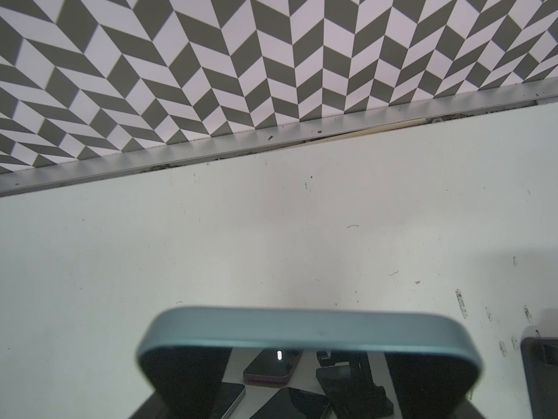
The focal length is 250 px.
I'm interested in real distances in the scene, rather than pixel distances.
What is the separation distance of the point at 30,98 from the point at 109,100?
5.5 centimetres

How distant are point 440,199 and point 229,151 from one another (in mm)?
221

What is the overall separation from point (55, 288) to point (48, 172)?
136 mm

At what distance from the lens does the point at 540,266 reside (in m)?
0.186

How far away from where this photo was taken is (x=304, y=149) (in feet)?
0.840

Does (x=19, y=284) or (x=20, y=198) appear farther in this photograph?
(x=20, y=198)

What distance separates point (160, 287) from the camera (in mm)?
233

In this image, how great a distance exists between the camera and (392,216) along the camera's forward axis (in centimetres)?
22.0

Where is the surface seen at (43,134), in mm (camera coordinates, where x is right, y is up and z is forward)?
(-225, 66, 267)

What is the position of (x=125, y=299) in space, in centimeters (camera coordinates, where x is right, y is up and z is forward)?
(-13.8, -7.7, 23.5)

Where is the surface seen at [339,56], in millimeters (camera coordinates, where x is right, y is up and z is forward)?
(55, 127, 222)

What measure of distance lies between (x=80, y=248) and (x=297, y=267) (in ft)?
0.705

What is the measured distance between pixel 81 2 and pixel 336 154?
0.678ft

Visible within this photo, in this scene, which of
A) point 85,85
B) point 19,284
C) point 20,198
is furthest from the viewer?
point 20,198

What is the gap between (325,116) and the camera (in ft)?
0.947

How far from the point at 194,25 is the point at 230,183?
0.120m

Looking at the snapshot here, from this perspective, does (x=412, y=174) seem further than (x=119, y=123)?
No

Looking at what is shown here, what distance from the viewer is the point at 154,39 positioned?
0.194 m

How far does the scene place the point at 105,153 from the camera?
302 millimetres

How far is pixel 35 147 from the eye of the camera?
280 millimetres

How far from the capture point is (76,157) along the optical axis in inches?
11.82

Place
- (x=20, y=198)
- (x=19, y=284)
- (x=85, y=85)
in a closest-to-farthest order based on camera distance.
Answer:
(x=85, y=85) < (x=19, y=284) < (x=20, y=198)

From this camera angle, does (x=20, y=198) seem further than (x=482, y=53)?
Yes
